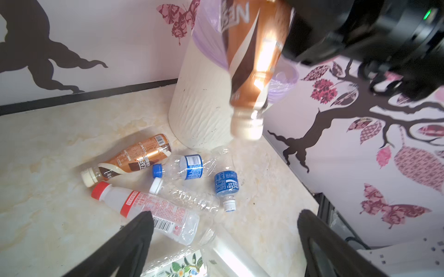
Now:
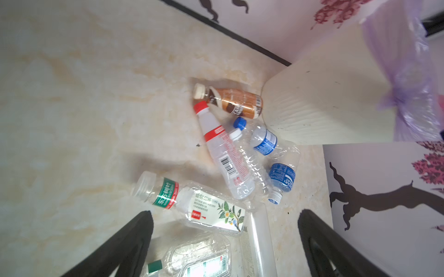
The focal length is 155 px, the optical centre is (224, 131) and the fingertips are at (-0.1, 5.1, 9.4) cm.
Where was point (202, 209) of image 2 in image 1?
out of view
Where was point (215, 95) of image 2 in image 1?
[109, 168]
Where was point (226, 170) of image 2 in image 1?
[161, 229]
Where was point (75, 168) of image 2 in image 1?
out of view
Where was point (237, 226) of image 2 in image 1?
[199, 272]
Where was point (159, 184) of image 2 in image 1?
out of view
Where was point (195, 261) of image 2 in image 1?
out of view
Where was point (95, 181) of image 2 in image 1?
out of view
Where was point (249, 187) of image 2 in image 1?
[192, 226]
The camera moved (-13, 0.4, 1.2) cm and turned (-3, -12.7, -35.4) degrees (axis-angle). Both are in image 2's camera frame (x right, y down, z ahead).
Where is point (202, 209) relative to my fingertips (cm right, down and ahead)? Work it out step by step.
In image 1: out of view, so can't triangulate
Estimated depth ≈ 26.2 cm
Right of the camera ≈ -3.7 cm
Down from the camera ≈ 12.3 cm
Offset = (right, down, depth) - fingertips = (-3.7, 12.3, 26.2) - (-0.1, 5.1, 9.4) = (-3.6, 7.2, 16.8) cm
Between the fingers? no
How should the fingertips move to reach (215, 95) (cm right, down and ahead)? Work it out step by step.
In image 1: (109, 168)
Lens distortion: small
Without the rotation = (109, 168) rotated by (3, 12.7, 35.4) degrees = (156, 101)
Parallax in x = 156 - 215 = -59 px
Pixels from centre = 156 - 224 = -68 px
Depth = (focal length × move right - pixels from centre × move ahead) / parallax = (155 × (-13) - (-68) × 1.2) / (-59) = (-2015 - (-81.6)) / (-59) = -1933.4 / (-59) = 32.8 cm
Right of the camera ≈ -1.9 cm
Down from the camera ≈ -7.3 cm
Offset = (right, down, depth) - fingertips = (-1.9, -7.3, 32.8) - (-0.1, 5.1, 9.4) = (-1.8, -12.4, 23.4) cm
Between the fingers? no
